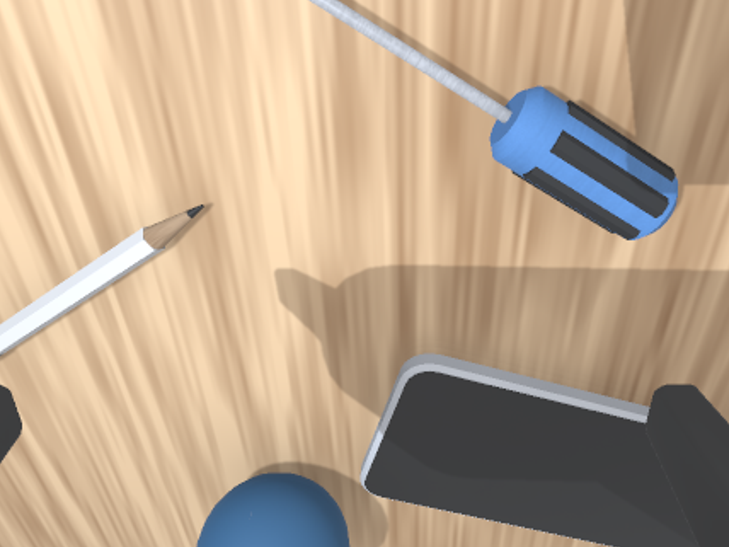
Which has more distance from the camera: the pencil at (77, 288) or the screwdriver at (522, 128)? the pencil
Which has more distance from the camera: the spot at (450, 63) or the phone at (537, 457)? the phone at (537, 457)
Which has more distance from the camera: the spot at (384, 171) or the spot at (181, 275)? the spot at (181, 275)
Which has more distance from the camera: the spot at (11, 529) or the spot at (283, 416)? the spot at (11, 529)
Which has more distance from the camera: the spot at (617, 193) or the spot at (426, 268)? the spot at (426, 268)
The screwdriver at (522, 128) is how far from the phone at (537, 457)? about 134mm
